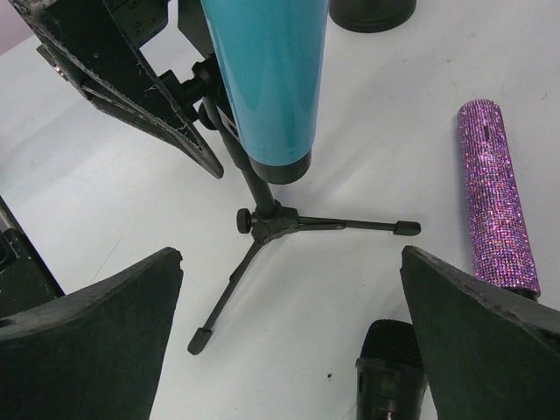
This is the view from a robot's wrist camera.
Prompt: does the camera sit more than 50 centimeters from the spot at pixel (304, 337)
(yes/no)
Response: no

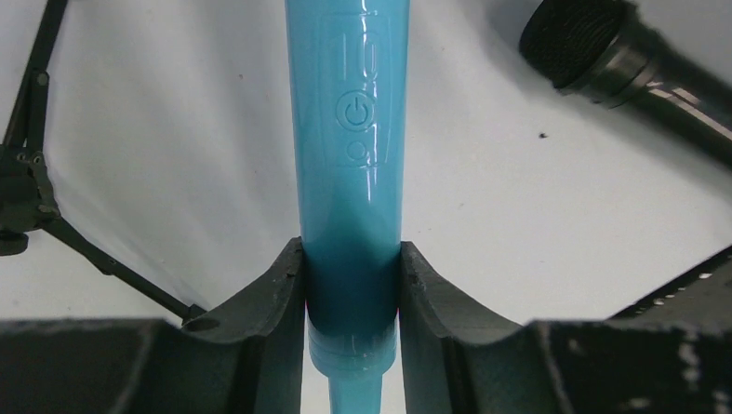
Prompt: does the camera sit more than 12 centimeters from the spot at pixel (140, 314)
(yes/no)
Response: yes

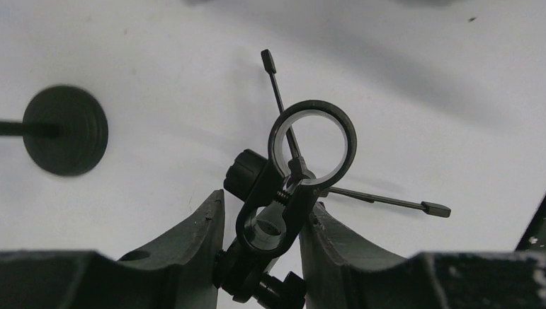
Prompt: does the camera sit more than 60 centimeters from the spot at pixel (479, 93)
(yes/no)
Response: no

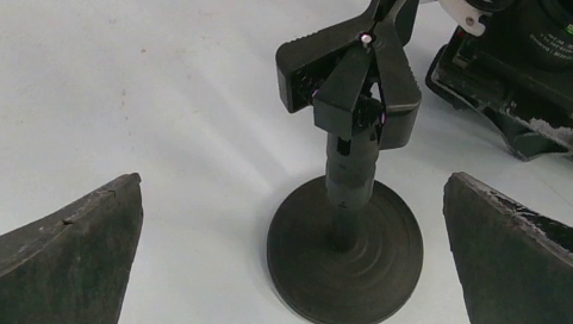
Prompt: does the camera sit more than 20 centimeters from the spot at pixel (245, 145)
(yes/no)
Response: yes

